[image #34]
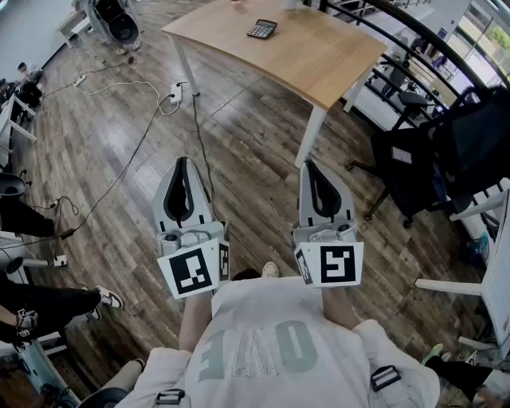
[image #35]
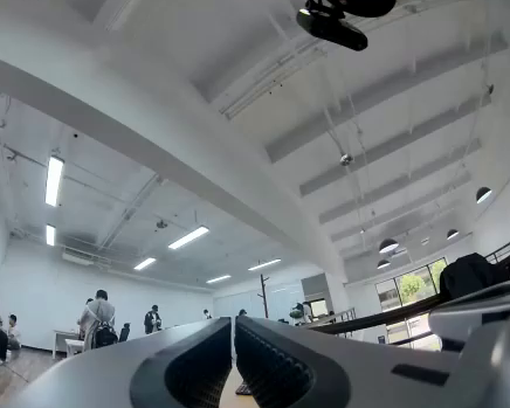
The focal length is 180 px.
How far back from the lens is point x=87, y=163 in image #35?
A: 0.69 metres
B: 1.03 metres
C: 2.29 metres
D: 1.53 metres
C
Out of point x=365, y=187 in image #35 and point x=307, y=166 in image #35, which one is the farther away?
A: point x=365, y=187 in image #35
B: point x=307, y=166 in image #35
A
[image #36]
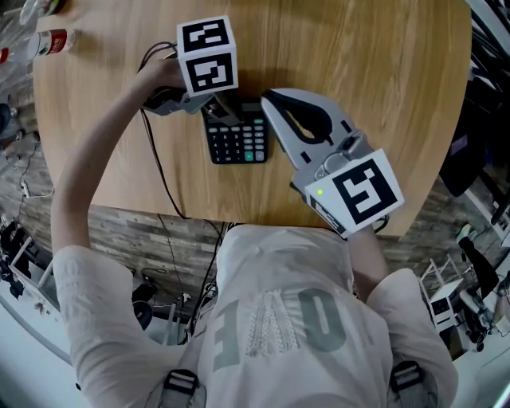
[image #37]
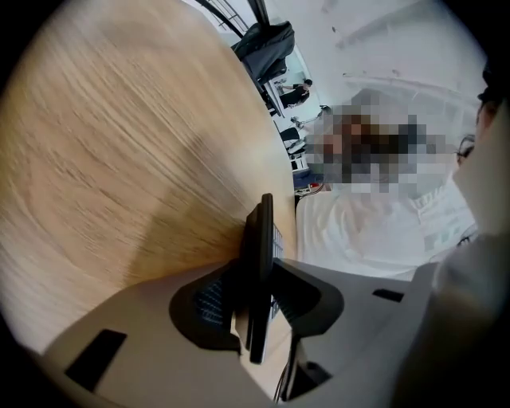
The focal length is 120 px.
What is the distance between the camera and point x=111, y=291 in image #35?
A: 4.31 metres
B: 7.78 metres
A
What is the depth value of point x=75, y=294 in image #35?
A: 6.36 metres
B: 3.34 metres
B
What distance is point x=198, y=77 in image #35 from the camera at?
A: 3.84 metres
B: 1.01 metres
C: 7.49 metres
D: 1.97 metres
D
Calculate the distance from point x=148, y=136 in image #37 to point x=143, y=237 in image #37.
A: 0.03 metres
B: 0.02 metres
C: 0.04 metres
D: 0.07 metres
D
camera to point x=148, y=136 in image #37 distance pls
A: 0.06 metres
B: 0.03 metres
A
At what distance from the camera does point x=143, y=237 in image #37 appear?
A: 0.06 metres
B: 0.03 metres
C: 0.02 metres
A
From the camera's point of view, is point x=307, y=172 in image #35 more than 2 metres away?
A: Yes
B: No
A
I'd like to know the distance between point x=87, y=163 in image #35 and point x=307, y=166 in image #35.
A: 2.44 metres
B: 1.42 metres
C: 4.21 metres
C
